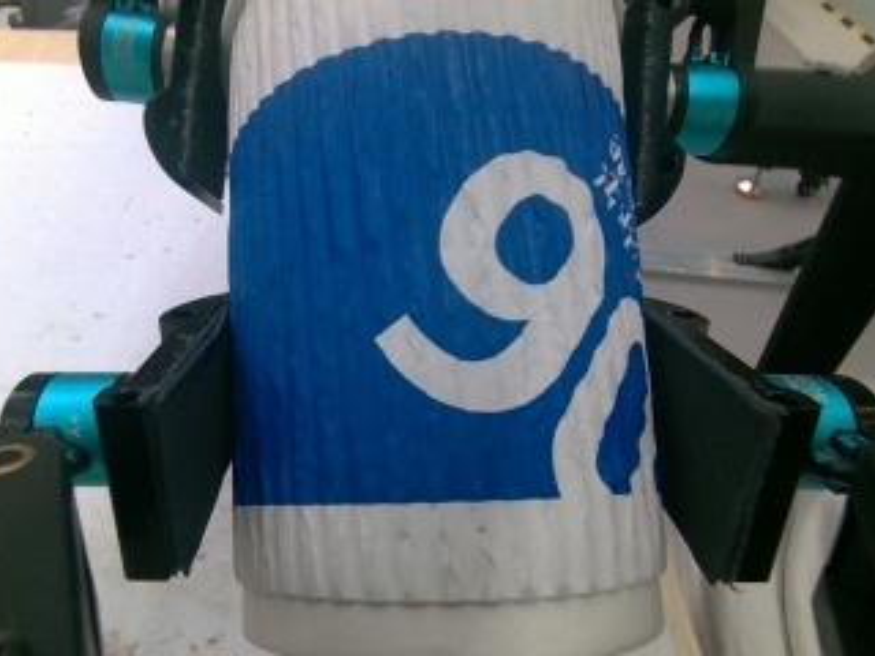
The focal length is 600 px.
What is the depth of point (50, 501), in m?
0.060
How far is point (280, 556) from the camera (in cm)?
7.2
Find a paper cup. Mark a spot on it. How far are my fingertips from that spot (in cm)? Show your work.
Where the fingertips would meet: at (423, 366), depth ≈ 11.4 cm
Paper cup: at (444, 340), depth ≈ 6.8 cm
Forward = object depth − fingertip depth = 6.8 − 11.4 = -4.6 cm
Right of the fingertips ≈ -0.1 cm
Down from the fingertips ≈ -0.6 cm
Straight-line distance = √(forward² + right² + down²) = √((-4.6)² + (-0.1)² + (-0.6)²) = 4.6 cm
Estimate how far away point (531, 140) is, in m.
0.073
